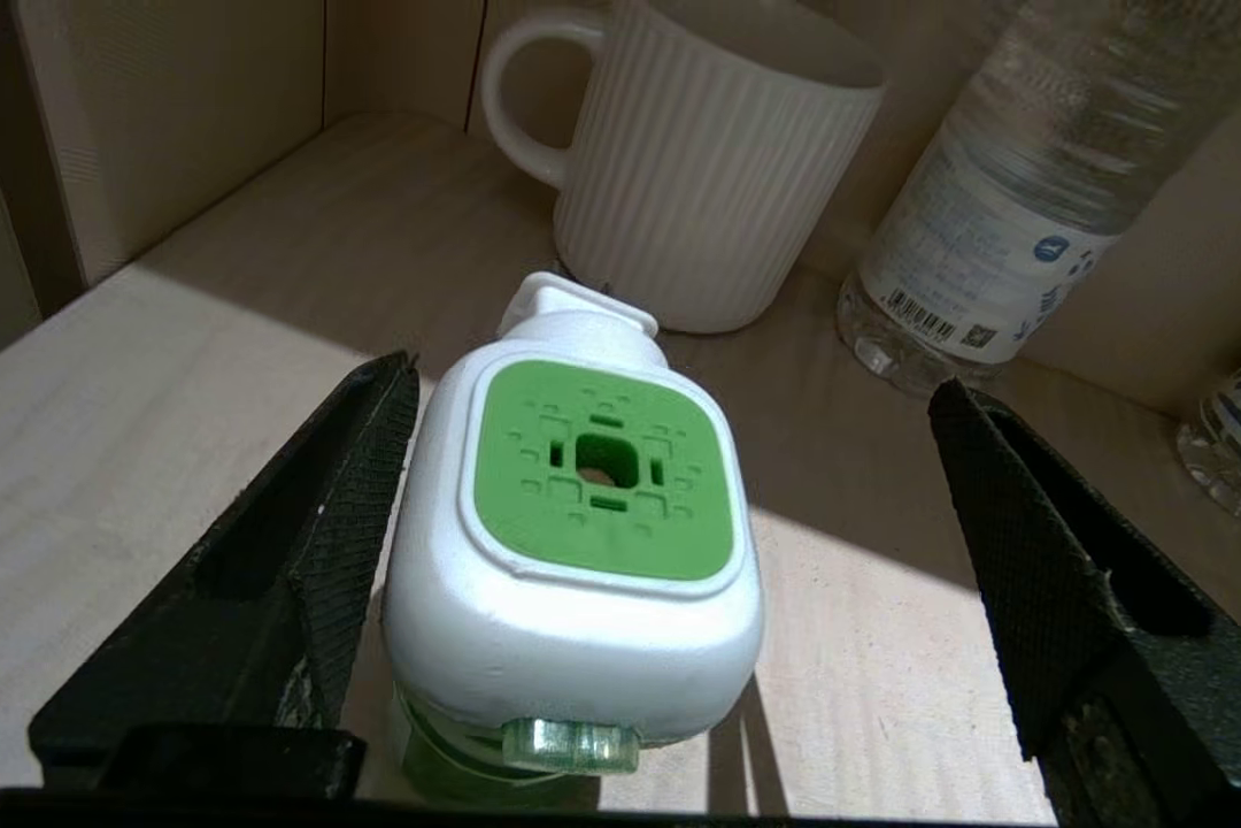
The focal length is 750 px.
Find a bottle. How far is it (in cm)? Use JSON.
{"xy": [1110, 78], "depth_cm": 20.8}
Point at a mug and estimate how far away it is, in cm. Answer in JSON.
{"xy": [737, 84], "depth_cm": 20.8}
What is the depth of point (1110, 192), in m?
0.22
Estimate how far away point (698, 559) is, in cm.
9.3
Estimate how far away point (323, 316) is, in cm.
23.3
